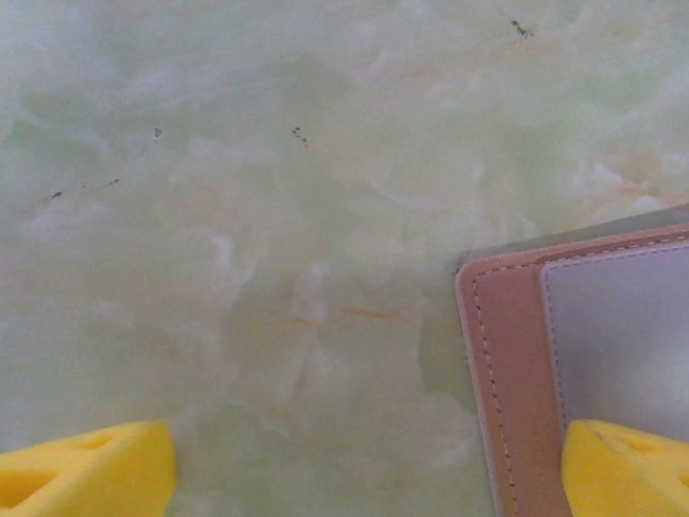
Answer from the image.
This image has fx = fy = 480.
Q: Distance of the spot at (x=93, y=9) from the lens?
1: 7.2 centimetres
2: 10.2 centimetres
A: 2
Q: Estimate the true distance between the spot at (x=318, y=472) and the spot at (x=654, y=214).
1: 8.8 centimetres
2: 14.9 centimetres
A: 1
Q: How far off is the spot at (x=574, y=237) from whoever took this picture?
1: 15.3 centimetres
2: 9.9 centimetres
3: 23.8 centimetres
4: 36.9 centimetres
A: 2
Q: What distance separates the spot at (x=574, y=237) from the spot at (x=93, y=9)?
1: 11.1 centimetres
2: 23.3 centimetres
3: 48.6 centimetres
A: 1
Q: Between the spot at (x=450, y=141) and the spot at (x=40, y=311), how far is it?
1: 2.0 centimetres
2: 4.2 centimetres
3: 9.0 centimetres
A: 3
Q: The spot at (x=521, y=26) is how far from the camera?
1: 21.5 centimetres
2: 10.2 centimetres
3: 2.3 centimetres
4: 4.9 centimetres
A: 2
